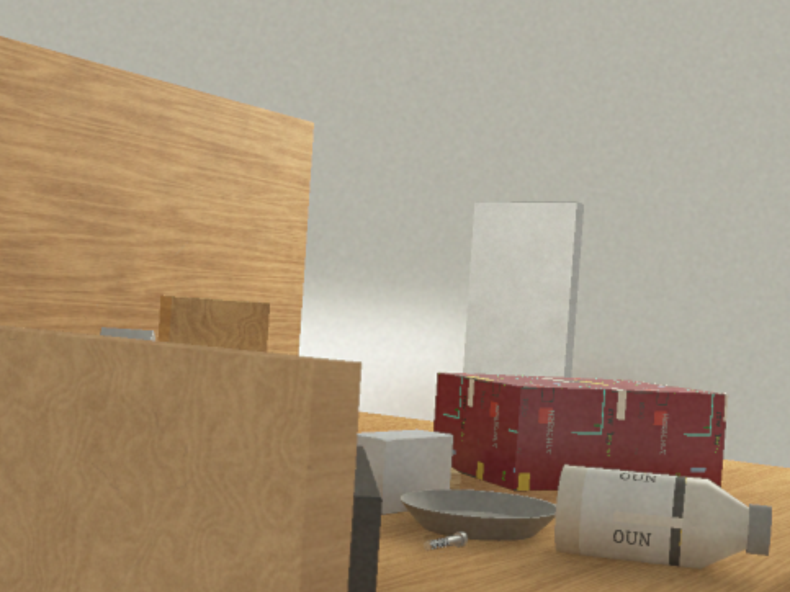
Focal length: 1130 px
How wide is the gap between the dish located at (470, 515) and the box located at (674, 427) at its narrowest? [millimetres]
127
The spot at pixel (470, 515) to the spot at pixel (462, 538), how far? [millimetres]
20
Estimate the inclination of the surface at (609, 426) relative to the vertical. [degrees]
0
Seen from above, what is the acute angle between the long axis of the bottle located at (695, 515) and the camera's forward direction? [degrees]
74
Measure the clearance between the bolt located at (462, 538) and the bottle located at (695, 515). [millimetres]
54
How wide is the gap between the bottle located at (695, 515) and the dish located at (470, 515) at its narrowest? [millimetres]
9
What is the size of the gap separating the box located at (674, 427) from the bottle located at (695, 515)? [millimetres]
211
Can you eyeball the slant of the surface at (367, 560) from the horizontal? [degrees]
90
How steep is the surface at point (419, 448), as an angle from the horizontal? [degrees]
90
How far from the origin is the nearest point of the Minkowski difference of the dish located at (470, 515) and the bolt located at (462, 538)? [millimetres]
13
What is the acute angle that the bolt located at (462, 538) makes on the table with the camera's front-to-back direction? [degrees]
40
